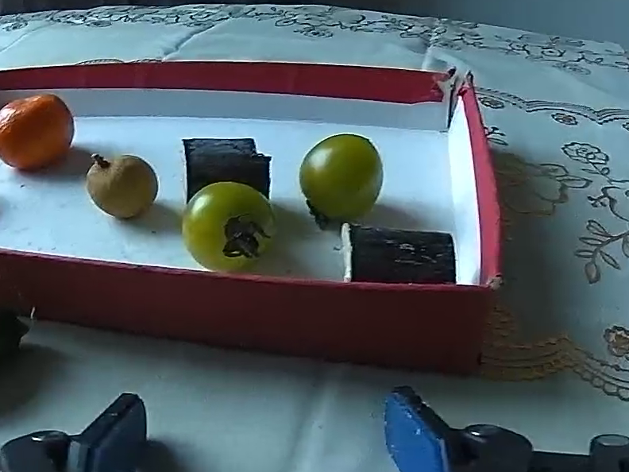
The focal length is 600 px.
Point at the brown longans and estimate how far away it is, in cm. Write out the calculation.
Position in the image: (121, 185)
Edges: (85, 187), (158, 187)
Span in pixels = 158 - 85 = 73 px
Actual span ≈ 3.2 cm
Distance = focal length * actual span / span in pixels = 600 * 3.2 / 73 = 26.3 cm
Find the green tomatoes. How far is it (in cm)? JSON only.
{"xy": [229, 224], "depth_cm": 20.6}
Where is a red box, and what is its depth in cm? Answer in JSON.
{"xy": [145, 301], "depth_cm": 18.0}
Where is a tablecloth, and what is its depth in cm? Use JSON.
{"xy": [272, 401], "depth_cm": 17.5}
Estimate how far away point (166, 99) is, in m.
0.343
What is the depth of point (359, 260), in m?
0.174
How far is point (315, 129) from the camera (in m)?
0.324
